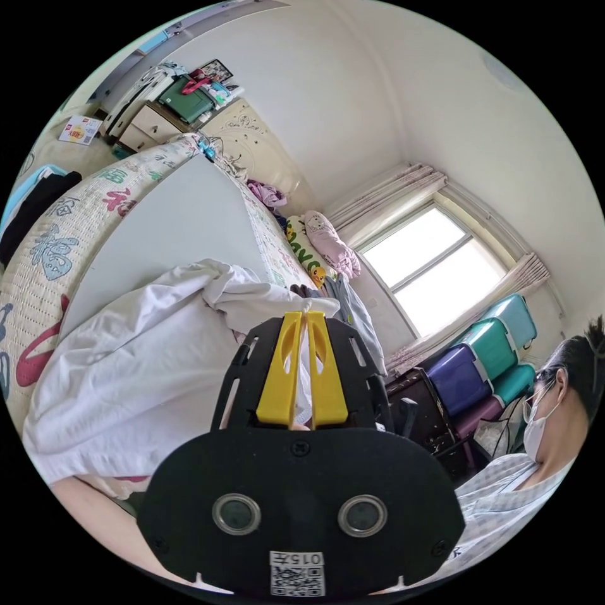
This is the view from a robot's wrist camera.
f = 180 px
The depth of the surface at (410, 396) is 3.2 feet.
Along the optical axis, the surface at (227, 258) lies beyond the surface at (193, 301) by 0.7 feet.
Measured point to point, the surface at (420, 284) and the surface at (227, 258) are 7.6 feet apart.
The estimated depth of the surface at (294, 227) from the camera is 6.5 feet.
The distance from the camera to the surface at (282, 158) is 6.2 feet.
The surface at (403, 287) appears at a camera distance of 6.9 feet.
